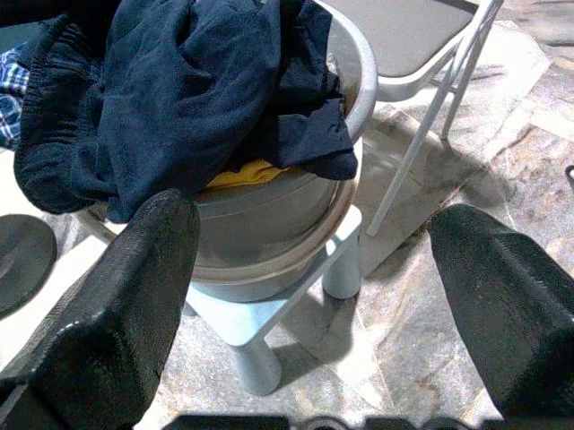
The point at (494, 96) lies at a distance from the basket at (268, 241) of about 43 inches.
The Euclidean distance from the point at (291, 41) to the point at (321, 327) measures 26 inches.
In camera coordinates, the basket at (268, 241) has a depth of 13 inches.
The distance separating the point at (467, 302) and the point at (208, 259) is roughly 11 inches.
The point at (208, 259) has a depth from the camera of 14 inches.
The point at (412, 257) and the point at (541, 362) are 33 inches apart.
